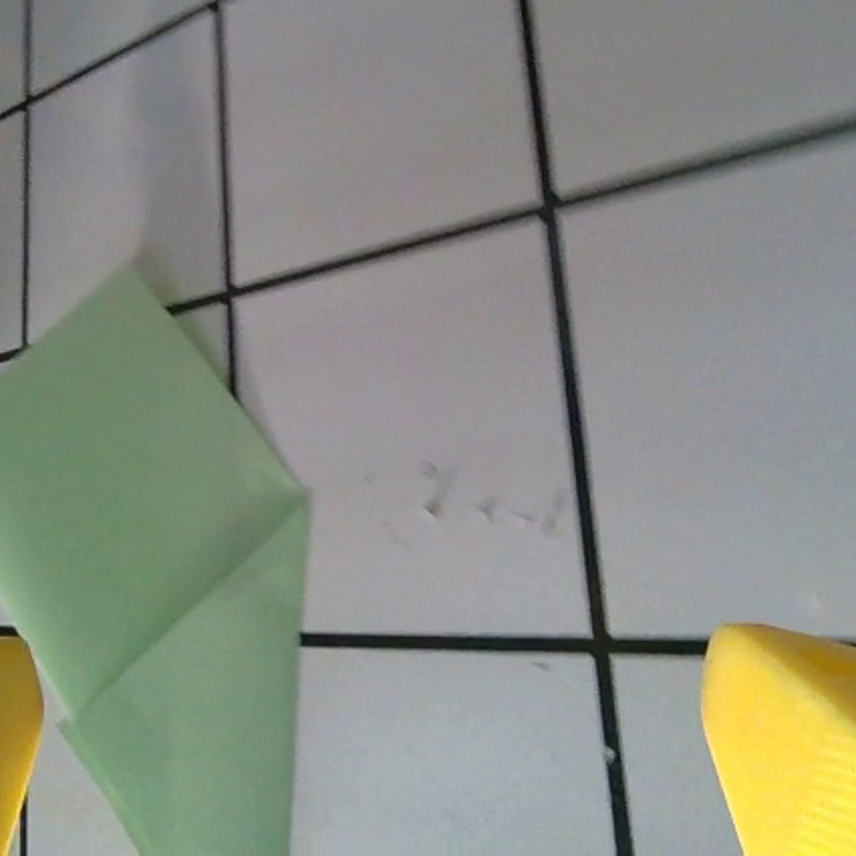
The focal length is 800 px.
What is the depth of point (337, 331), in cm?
21.8
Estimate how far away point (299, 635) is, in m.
0.213
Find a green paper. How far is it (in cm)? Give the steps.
Position in the image: (127, 512)
Edges: (39, 342), (289, 812)
Size in the image = sqrt((289 - 39)**2 + (812 - 342)**2) = 532 px
Real size ~ 16.7 cm
Depth = focal length * real size / size in the image = 800 * 16.7 / 532 = 25.1 cm
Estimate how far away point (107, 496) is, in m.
0.253
